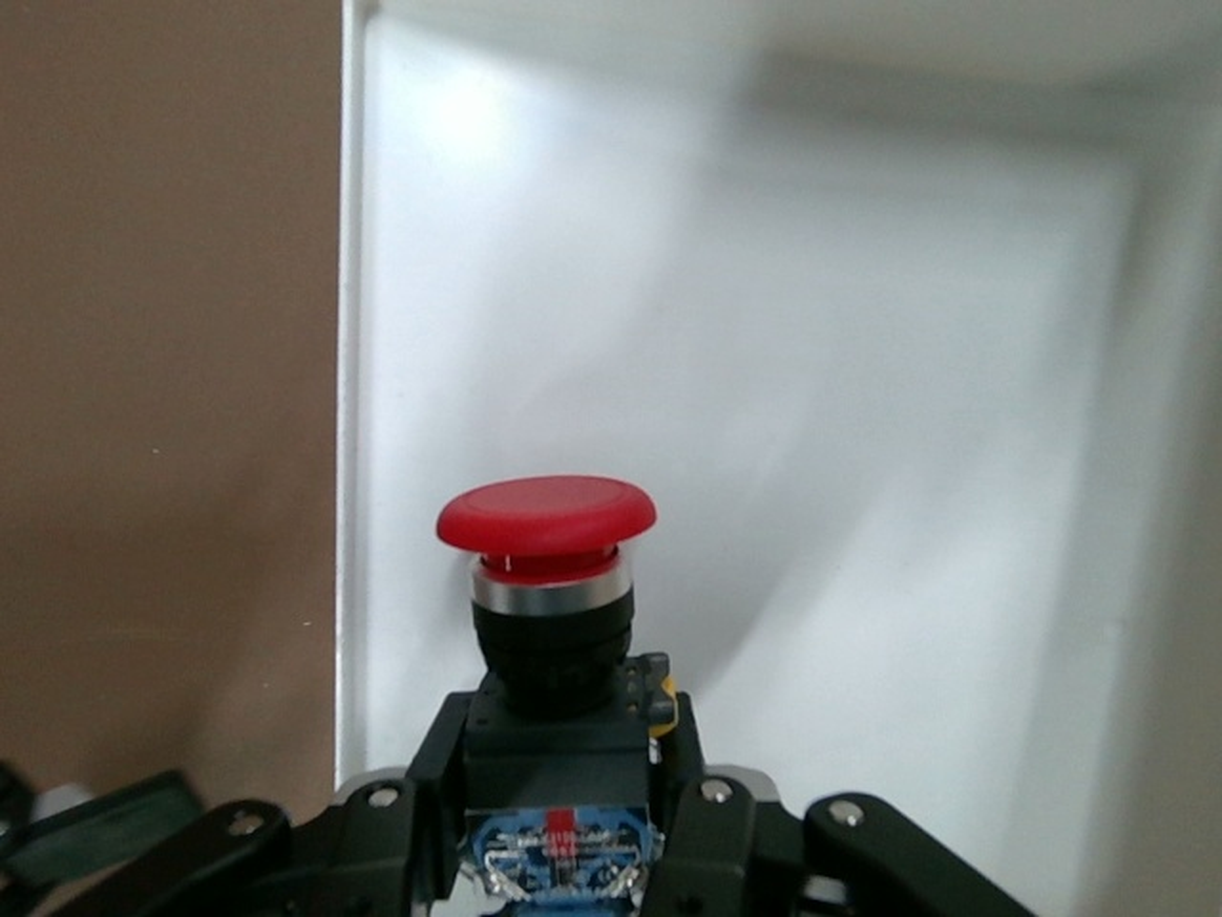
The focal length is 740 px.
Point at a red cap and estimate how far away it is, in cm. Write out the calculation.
Position in the image: (554, 526)
Opposite edges: (438, 534), (651, 522)
Span in the image = sqrt((651 - 438)**2 + (534 - 522)**2) = 213 px
Actual span ~ 4.0 cm
Depth = focal length * actual span / span in the image = 740 * 4.0 / 213 = 13.9 cm
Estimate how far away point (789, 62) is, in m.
0.232
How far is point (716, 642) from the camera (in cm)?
26.7
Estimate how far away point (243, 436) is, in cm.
30.3
